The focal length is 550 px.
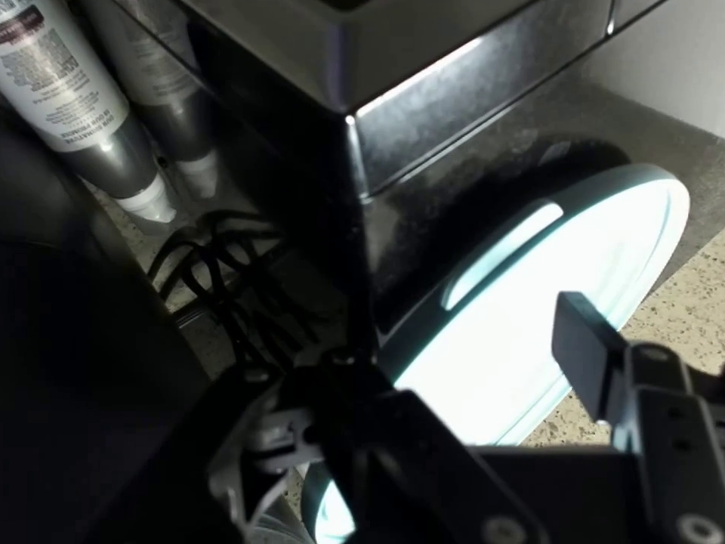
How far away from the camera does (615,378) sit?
0.426ft

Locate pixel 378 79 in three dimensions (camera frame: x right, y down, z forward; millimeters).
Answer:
(3, -40, 116)

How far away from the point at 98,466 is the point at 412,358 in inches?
3.76

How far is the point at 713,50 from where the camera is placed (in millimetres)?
210

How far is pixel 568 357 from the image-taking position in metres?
0.157

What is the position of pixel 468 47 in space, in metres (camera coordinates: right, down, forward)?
(0.023, -0.049, 0.121)

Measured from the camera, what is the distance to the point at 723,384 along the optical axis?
0.391 feet

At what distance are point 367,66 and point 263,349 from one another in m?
0.338

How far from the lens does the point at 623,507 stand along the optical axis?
0.083 m

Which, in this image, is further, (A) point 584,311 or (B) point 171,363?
(B) point 171,363

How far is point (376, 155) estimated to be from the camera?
4.86 inches

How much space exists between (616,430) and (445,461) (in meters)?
0.065

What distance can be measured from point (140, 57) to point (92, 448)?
0.218 meters

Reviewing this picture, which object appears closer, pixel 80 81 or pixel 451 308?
pixel 451 308

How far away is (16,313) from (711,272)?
1.733ft

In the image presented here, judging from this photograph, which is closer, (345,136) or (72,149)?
(345,136)

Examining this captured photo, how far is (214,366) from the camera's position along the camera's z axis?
0.437 m

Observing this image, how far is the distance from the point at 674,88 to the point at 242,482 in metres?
0.206

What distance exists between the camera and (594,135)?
18.8cm

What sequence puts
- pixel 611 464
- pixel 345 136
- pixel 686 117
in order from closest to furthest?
pixel 611 464, pixel 345 136, pixel 686 117

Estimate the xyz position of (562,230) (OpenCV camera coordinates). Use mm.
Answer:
(61, -13, 167)

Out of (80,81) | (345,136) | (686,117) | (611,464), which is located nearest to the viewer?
(611,464)

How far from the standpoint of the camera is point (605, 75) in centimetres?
16.7
